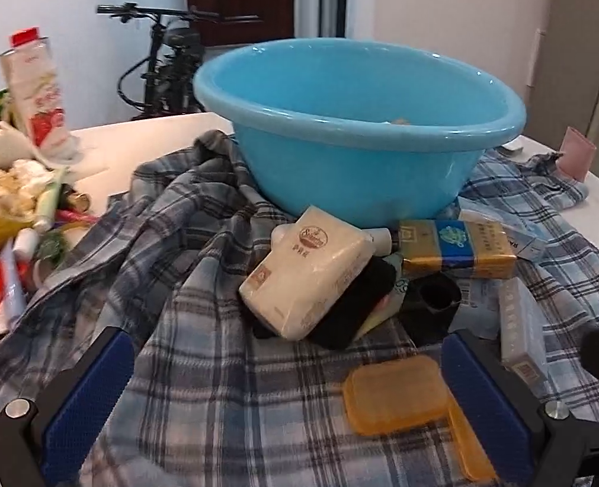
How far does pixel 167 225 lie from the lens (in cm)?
25.0

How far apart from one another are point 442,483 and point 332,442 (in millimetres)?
71

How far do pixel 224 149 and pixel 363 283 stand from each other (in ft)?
0.647

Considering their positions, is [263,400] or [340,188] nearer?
[263,400]

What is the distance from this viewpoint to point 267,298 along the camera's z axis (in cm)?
21.3

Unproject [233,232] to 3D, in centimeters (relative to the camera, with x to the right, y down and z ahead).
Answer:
(-5.1, -0.9, 28.2)

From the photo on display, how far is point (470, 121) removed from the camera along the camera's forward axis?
34.1 cm

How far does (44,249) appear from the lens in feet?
0.866

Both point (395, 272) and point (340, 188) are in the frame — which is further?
point (340, 188)

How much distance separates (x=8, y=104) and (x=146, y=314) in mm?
422

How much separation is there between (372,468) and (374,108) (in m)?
0.397

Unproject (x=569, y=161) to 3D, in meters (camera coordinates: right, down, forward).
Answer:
(0.383, -0.109, 0.400)

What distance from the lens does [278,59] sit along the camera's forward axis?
38.7 cm

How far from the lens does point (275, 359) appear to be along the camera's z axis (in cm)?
22.6

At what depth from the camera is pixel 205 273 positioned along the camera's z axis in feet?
0.782

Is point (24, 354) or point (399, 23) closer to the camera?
point (24, 354)

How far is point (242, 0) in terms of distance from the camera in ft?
10.438

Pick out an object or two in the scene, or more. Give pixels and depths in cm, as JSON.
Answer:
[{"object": "light blue plastic basin", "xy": [358, 124], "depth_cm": 19.6}, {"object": "cream soap pack", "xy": [307, 274], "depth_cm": 20.7}, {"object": "black cup", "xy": [432, 303], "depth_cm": 22.8}, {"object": "plaid cloth", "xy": [227, 422], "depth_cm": 18.2}, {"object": "milk bottle", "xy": [34, 95], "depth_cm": 32.9}]
